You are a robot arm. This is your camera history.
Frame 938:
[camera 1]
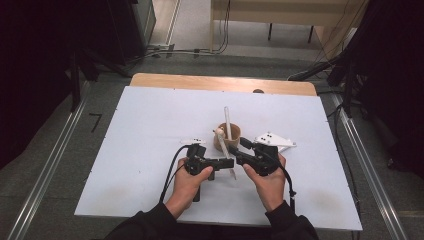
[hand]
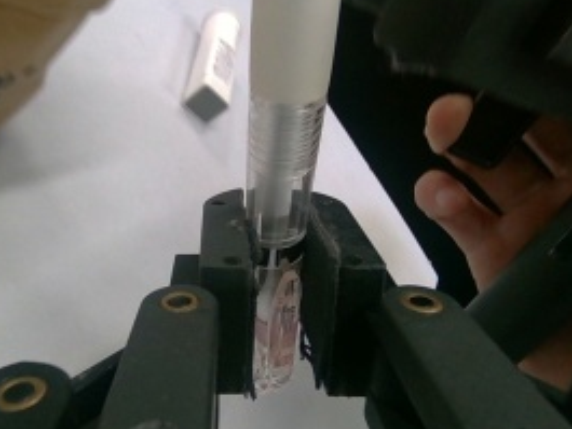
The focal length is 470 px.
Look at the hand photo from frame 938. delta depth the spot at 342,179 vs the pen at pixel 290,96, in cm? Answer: Estimated 31.4 centimetres.
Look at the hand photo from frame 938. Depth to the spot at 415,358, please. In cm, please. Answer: I'd say 6.4 centimetres.
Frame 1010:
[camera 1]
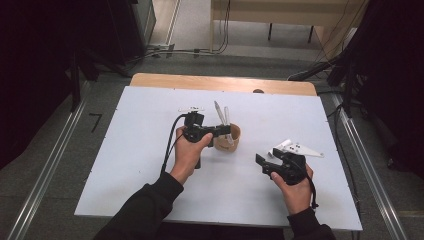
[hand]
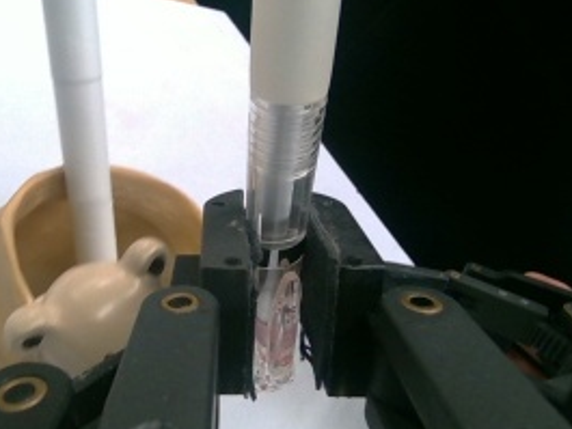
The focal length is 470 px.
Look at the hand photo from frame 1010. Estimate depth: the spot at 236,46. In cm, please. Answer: Its depth is about 48.6 centimetres.
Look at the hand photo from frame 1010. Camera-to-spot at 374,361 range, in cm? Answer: Somewhere near 8.3 centimetres.
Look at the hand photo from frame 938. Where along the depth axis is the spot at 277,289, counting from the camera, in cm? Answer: 9.6 centimetres or so.
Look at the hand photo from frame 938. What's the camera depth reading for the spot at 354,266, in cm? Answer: Looks like 7.9 centimetres.
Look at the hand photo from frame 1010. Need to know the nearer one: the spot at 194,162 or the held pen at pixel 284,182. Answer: That's the held pen at pixel 284,182.
